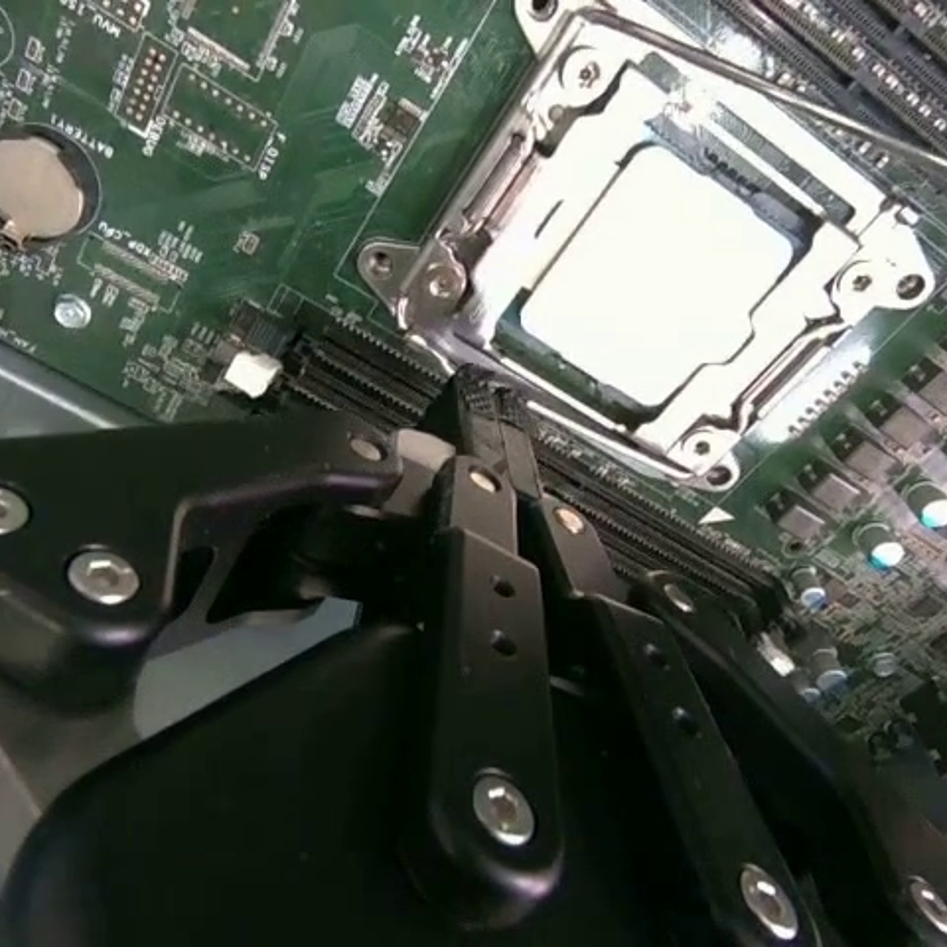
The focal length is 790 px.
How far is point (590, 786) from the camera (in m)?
0.078
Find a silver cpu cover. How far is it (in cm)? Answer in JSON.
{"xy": [659, 296], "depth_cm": 15.6}
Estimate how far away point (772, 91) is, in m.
0.140
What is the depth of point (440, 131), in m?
0.149
